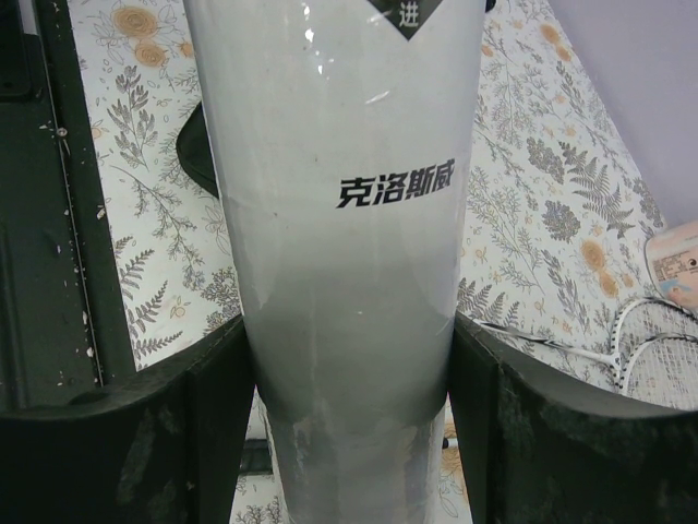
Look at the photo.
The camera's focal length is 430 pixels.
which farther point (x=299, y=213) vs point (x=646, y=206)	point (x=646, y=206)
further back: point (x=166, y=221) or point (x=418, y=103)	point (x=166, y=221)
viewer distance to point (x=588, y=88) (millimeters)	664
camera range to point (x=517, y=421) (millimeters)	80
